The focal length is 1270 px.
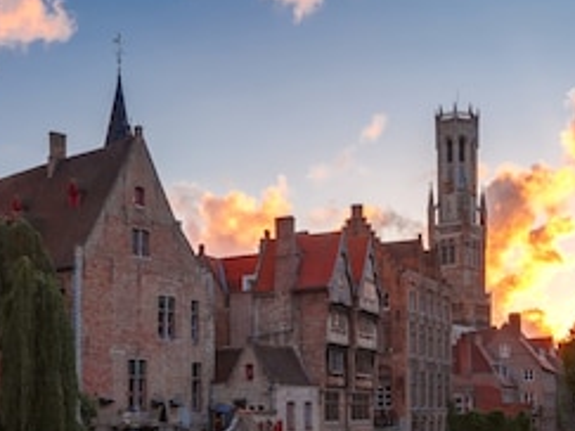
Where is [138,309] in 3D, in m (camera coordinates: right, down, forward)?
(-5.73, 3.61, 48.76)

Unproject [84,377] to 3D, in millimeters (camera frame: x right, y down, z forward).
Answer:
(-7414, 5932, 45993)

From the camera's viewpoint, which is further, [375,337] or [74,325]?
[375,337]

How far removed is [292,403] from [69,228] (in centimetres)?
1166

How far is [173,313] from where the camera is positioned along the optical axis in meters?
50.7

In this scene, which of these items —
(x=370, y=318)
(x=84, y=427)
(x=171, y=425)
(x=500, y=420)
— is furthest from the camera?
(x=500, y=420)

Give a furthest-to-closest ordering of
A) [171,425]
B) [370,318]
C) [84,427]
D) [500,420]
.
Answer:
[500,420]
[370,318]
[171,425]
[84,427]

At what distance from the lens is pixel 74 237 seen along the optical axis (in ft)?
156

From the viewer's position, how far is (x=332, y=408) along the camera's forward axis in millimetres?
57814

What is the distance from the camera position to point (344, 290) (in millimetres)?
58427

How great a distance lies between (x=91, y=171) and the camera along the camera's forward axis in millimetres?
50136

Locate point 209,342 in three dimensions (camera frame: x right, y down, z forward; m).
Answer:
(-3.23, 5.24, 52.63)

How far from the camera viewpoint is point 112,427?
46.6 m

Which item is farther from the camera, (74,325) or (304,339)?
(304,339)

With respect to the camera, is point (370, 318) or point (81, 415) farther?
point (370, 318)

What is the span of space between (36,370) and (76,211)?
448 inches

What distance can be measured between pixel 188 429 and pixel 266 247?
1343 cm

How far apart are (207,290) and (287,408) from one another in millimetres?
5851

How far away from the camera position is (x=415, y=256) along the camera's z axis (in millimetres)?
73714

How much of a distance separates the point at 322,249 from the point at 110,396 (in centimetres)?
1495

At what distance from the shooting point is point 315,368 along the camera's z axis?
2224 inches

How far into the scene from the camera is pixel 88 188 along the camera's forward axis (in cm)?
4922

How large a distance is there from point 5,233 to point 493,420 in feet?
143
